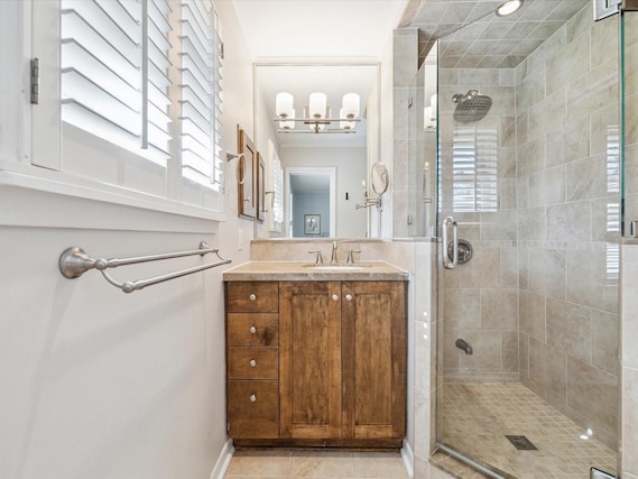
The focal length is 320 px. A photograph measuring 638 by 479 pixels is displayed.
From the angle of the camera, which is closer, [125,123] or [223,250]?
[125,123]

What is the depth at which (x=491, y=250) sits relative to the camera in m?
1.95

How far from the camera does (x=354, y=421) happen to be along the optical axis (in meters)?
1.64

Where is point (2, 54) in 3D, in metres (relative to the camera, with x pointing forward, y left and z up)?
(0.47, 0.48, 0.28)

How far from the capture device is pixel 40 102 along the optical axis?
20.8 inches

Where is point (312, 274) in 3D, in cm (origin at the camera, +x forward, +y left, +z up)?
(163, 4, -18)

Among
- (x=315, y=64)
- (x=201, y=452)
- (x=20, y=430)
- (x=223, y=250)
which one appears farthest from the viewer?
(x=315, y=64)

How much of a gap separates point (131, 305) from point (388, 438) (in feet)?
4.78

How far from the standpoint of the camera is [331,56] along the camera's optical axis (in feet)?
7.59

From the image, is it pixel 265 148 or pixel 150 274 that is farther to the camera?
pixel 265 148

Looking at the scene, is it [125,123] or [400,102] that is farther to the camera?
[400,102]

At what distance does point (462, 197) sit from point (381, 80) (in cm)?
108

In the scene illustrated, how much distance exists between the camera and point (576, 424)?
1.55 m

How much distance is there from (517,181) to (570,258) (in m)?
0.52

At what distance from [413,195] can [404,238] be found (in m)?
0.30

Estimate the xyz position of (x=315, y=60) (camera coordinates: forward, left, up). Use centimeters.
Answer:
(231, 3, 132)

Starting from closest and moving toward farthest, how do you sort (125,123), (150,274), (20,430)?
(20,430), (125,123), (150,274)

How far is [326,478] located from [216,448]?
1.80 feet

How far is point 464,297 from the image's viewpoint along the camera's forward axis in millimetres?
1817

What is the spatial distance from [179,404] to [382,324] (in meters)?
0.99

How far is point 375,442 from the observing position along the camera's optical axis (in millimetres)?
1666

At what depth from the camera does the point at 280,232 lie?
231 centimetres

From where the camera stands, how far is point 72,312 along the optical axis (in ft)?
2.09
